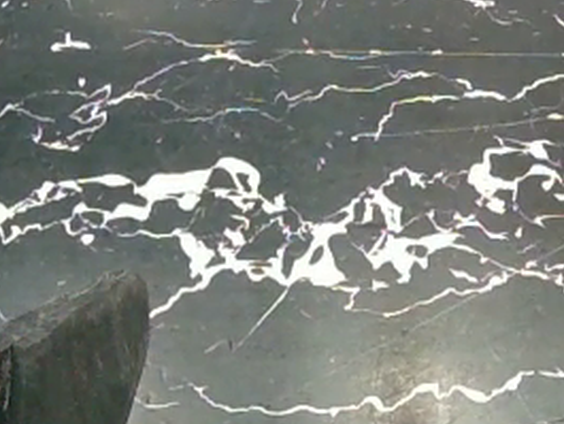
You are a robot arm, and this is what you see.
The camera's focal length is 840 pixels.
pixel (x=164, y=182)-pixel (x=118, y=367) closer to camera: pixel (x=118, y=367)
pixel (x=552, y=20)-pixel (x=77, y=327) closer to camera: pixel (x=77, y=327)
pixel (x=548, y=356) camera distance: 0.34 meters
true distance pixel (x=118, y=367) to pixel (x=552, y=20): 0.32 meters
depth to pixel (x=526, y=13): 0.39 meters
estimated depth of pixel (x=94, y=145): 0.38 meters
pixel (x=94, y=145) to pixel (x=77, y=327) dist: 0.26 meters
